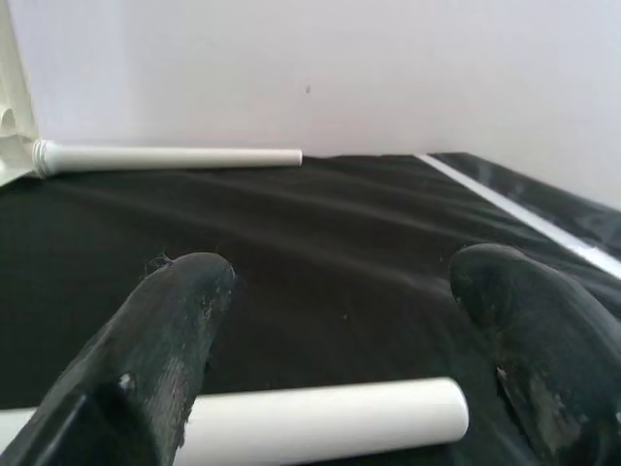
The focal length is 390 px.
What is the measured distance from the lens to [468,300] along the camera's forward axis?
88mm

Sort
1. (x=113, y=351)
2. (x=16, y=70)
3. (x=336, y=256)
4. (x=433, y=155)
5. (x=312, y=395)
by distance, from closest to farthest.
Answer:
(x=113, y=351)
(x=312, y=395)
(x=336, y=256)
(x=16, y=70)
(x=433, y=155)

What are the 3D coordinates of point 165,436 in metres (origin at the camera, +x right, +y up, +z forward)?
(-0.024, -0.034, 0.063)

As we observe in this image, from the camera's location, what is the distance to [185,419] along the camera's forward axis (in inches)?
2.91

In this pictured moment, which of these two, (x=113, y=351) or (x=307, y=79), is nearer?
(x=113, y=351)

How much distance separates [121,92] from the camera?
611 mm

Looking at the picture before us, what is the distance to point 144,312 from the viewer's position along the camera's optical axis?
2.54 inches

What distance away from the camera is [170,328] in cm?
6.4

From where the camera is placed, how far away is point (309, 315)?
11.90 inches

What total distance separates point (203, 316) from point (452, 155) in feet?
2.598

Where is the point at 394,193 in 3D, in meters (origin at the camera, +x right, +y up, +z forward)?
(0.120, 0.050, 0.576)

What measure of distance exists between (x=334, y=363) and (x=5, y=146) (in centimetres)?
49.6

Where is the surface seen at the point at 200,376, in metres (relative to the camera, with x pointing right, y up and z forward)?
(-0.023, -0.030, 0.079)

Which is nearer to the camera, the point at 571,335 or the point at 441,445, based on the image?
the point at 571,335

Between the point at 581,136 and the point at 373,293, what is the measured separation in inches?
29.80

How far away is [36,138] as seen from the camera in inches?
22.74

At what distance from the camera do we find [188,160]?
60.5 centimetres

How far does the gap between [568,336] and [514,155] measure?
0.859 metres

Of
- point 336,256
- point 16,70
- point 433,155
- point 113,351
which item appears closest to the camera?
point 113,351

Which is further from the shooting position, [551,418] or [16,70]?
[16,70]

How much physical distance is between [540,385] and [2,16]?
69.5 cm

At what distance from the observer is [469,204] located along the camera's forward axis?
577 mm

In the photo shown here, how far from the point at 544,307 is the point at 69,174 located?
64.1cm
